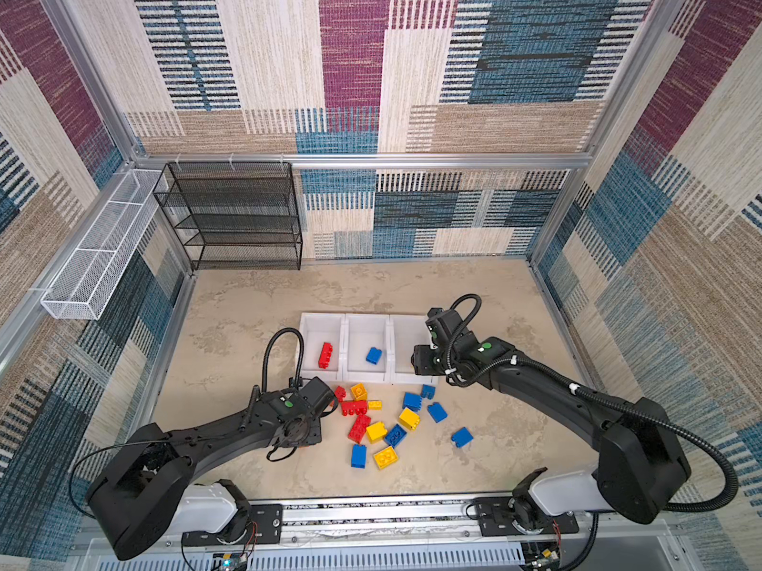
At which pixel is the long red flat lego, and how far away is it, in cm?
(350, 407), 87.8 cm
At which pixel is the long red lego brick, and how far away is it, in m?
(326, 348), 0.993 m
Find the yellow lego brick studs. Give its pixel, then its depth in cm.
(360, 393), 89.4 cm
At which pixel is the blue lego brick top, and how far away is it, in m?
(427, 392), 0.907 m
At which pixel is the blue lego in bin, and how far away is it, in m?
(374, 355), 0.996 m
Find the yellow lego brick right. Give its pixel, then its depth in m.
(408, 417), 0.866 m
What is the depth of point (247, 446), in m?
0.552
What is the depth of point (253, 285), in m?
1.170
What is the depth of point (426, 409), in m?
0.899
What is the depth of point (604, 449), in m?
0.439
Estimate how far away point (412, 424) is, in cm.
85.2
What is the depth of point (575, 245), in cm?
105.4
